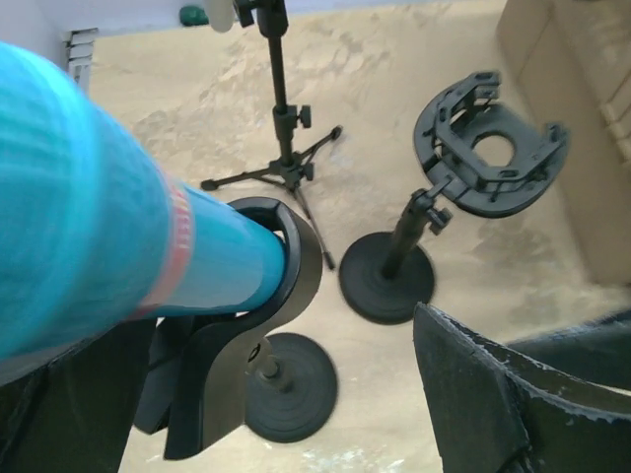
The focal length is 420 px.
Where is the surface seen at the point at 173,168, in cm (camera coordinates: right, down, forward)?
(-18.8, -8.9, 55.6)

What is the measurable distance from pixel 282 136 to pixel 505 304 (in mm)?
309

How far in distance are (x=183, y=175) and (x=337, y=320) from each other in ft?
0.899

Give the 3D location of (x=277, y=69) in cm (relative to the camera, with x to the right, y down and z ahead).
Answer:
(-3.1, -13.6, 34.4)

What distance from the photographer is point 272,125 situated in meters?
0.584

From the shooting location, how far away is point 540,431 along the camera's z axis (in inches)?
2.71

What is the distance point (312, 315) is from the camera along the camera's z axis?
47.5 centimetres

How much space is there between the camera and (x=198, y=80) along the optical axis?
2.028 ft

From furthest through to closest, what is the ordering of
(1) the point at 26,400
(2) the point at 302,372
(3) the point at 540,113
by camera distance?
(3) the point at 540,113 > (2) the point at 302,372 > (1) the point at 26,400

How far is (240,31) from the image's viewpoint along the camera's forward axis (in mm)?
660

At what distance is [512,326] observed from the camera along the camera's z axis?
46.9cm

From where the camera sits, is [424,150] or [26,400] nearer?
[26,400]

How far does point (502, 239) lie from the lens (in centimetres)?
51.2

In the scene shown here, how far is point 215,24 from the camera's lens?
0.427 m

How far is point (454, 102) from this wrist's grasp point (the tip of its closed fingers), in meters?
0.231

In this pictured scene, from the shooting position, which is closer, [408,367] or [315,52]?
[408,367]

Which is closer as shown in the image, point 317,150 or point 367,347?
point 367,347

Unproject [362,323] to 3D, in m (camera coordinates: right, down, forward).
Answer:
(0.052, 0.097, 0.472)

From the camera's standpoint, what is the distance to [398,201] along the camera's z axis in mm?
534

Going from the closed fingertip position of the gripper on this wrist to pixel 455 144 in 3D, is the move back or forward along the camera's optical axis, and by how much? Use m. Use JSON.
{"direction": "forward", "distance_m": 0.150}

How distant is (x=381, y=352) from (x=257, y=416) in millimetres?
145

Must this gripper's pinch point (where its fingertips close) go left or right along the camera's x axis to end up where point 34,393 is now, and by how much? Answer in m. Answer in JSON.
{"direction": "left", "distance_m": 0.042}

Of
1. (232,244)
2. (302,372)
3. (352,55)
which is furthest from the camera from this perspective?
(352,55)

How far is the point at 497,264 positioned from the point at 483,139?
20.0 cm

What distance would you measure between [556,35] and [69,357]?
569mm

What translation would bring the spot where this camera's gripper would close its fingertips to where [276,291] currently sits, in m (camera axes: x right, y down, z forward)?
(-0.004, -0.006, 0.006)

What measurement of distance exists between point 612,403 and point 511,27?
0.652 metres
